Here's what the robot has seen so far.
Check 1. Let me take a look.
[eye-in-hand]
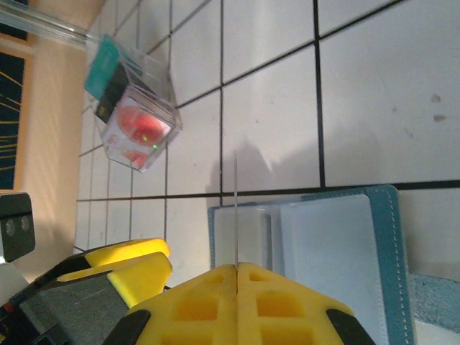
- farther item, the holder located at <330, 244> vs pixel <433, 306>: holder located at <330, 244>
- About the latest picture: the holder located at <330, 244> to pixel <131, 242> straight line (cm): 15.4
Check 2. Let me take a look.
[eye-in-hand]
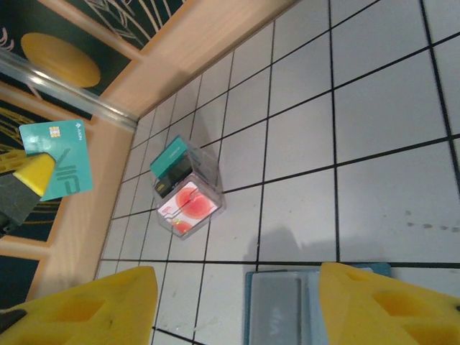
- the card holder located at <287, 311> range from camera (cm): 26.8
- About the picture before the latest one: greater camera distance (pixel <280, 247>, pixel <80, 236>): pixel <80, 236>
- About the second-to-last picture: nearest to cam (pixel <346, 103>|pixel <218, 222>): pixel <346, 103>
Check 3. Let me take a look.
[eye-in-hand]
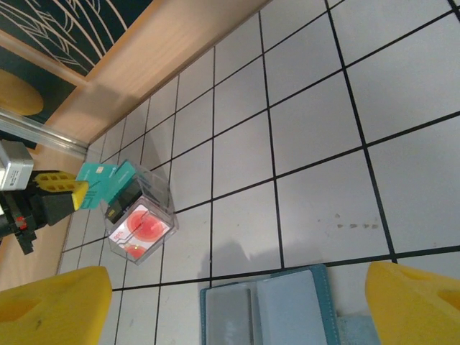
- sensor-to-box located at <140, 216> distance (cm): 40.2
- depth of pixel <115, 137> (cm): 68.9
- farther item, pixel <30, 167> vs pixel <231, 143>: pixel <231, 143>
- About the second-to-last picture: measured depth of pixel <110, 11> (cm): 55.5
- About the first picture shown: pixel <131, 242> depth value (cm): 22.9
